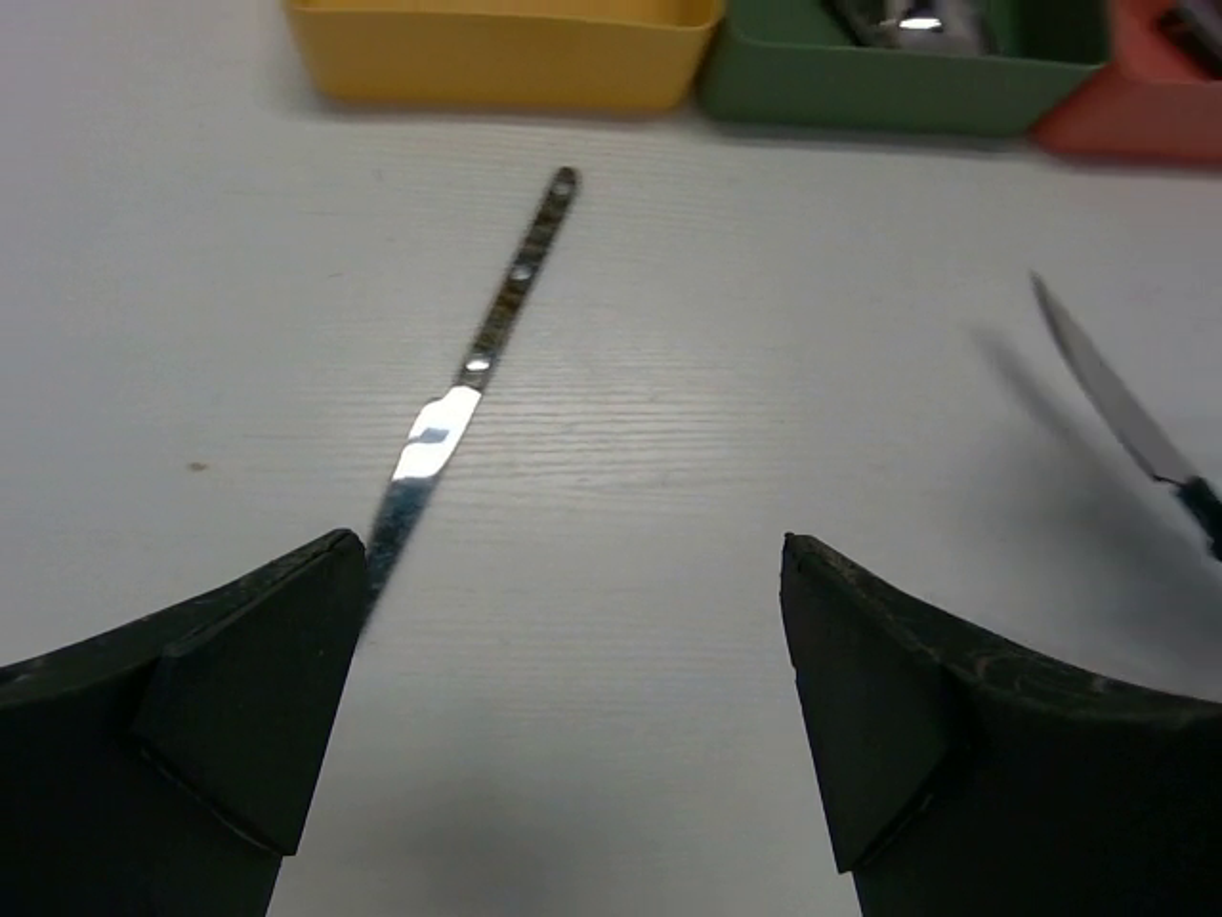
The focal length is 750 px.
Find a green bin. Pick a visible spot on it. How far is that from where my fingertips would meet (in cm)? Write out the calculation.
Where the fingertips would meet: pixel (569, 550), depth ~ 14.9 cm
Green bin: pixel (783, 65), depth ~ 32.7 cm
Forward = object depth - fingertip depth = 32.7 - 14.9 = 17.8 cm
Right of the fingertips ~ 8.7 cm
Down from the fingertips ~ -19.2 cm
Straight-line distance = sqrt(forward**2 + right**2 + down**2) = sqrt(17.8**2 + 8.7**2 + (-19.2)**2) = 27.6 cm
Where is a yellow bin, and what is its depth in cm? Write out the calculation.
Position in the image: (621, 56)
Opposite edges: (302, 56), (701, 56)
Span in pixels = 701 - 302 = 399 px
Real span ~ 17.2 cm
Depth = focal length * real span / span in pixels = 750 * 17.2 / 399 = 32.3 cm
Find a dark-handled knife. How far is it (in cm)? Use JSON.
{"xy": [1135, 428], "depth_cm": 36.8}
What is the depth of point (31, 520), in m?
0.302
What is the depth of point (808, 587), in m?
0.129
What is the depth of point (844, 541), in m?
0.344
